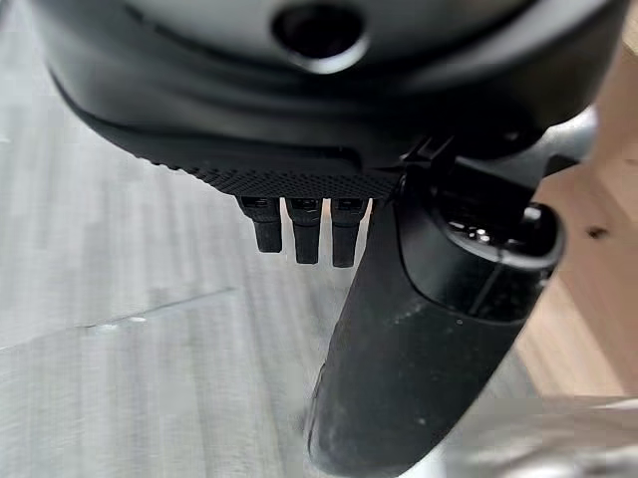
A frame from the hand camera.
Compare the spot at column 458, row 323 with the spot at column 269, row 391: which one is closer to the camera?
spot at column 458, row 323
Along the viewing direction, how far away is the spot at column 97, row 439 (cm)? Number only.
46.1
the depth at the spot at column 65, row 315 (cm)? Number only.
53.0
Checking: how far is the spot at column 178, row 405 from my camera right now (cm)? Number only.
48.4
